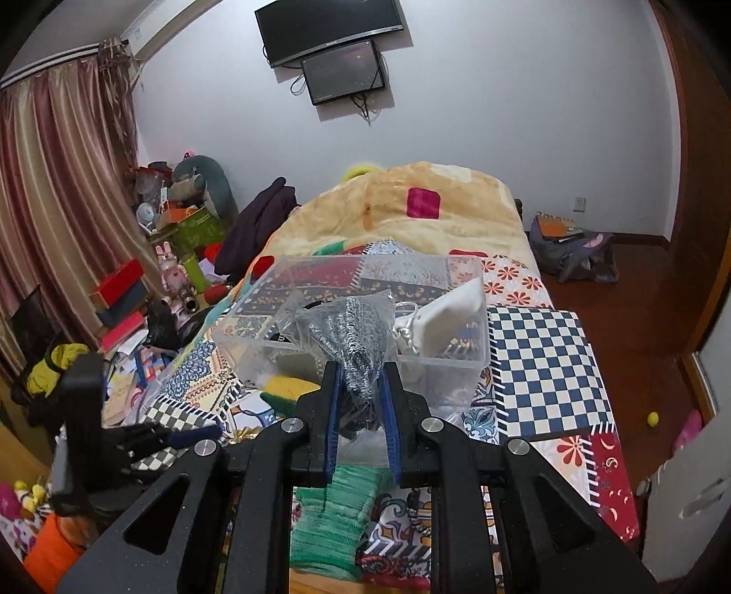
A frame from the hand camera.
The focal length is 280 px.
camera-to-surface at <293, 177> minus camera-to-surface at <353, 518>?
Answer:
4.6 feet
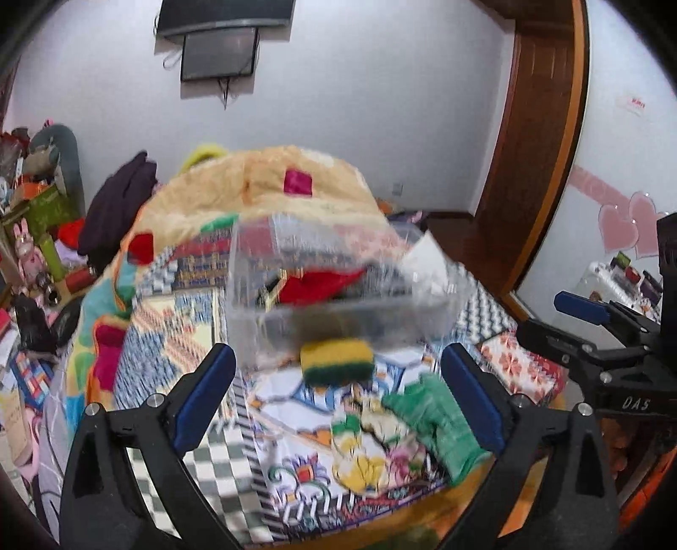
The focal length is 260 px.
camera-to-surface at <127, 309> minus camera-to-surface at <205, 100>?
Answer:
-2.2 feet
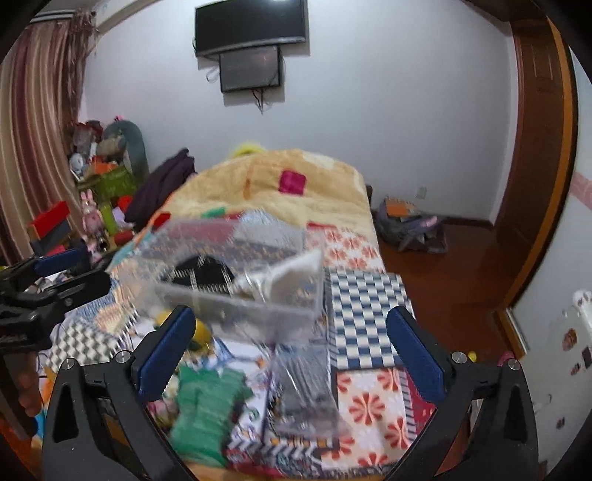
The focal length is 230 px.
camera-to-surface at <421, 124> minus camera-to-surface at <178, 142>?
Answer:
-0.8 feet
